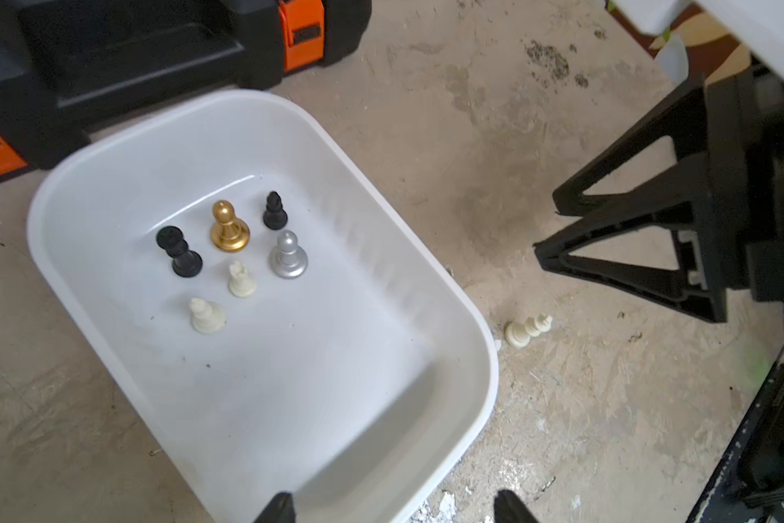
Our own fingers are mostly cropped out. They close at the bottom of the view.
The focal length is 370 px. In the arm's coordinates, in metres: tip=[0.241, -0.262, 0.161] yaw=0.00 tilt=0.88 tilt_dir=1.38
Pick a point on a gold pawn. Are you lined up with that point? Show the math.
Gold pawn: at (230, 232)
Spot straight below the gripper: (346, 486)
Error right in the image: about -0.088 m
Error up in the image: about 0.147 m
Image right, in the arm's axes = (cos(yaw), sin(yaw)) = (cos(0.00), sin(0.00)) = (1.000, 0.000)
Image up, in the arm's axes = (-sin(yaw), cos(yaw)) = (0.000, 1.000)
Move = error right * image right + error up * image up = -0.088 * (1.000, 0.000) + 0.147 * (0.000, 1.000) = (-0.088, 0.147) m
Target = tip + move = (0.241, -0.262) + (-0.088, 0.147) = (0.153, -0.115) m
Length of the move = sqrt((-0.088)^2 + 0.147^2) = 0.171 m
Lined up (within 0.02 m)? 0.171 >= 0.02, so no
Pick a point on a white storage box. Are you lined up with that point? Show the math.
White storage box: at (332, 400)
Spot straight below the gripper: (346, 486)
Error right in the image: about -0.012 m
Error up in the image: about 0.048 m
Image right, in the arm's axes = (cos(yaw), sin(yaw)) = (cos(0.00), sin(0.00)) = (1.000, 0.000)
Image up, in the arm's axes = (-sin(yaw), cos(yaw)) = (0.000, 1.000)
Move = error right * image right + error up * image up = -0.012 * (1.000, 0.000) + 0.048 * (0.000, 1.000) = (-0.012, 0.048) m
Target = tip + move = (0.241, -0.262) + (-0.012, 0.048) = (0.229, -0.214) m
Length of the move = sqrt((-0.012)^2 + 0.048^2) = 0.049 m
Lined up (within 0.02 m)? 0.049 >= 0.02, so no
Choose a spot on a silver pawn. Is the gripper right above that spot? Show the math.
Silver pawn: at (288, 260)
Spot straight below the gripper: (346, 486)
Error right in the image: about -0.049 m
Error up in the image: about 0.134 m
Image right, in the arm's axes = (cos(yaw), sin(yaw)) = (cos(0.00), sin(0.00)) = (1.000, 0.000)
Image up, in the arm's axes = (-sin(yaw), cos(yaw)) = (0.000, 1.000)
Move = error right * image right + error up * image up = -0.049 * (1.000, 0.000) + 0.134 * (0.000, 1.000) = (-0.049, 0.134) m
Target = tip + move = (0.241, -0.262) + (-0.049, 0.134) = (0.192, -0.128) m
Length of the move = sqrt((-0.049)^2 + 0.134^2) = 0.143 m
Lined up (within 0.02 m)? 0.143 >= 0.02, so no
